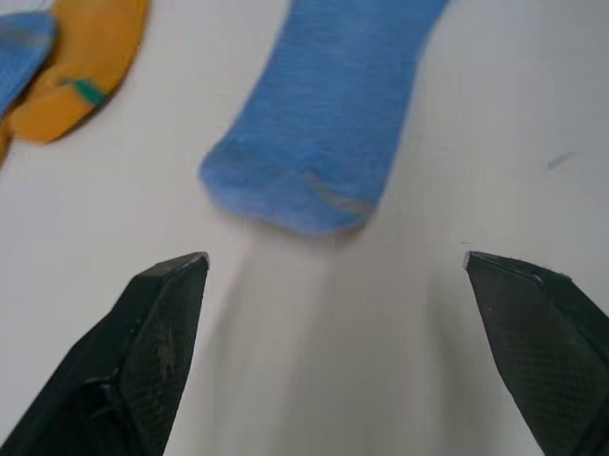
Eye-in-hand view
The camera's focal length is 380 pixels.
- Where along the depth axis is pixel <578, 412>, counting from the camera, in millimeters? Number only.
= 61
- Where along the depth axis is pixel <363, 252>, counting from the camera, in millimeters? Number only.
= 148
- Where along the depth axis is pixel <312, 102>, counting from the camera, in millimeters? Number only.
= 175
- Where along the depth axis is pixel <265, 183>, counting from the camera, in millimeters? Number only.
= 157
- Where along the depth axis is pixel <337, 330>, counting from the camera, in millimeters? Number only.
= 140
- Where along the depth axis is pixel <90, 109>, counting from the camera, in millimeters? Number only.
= 224
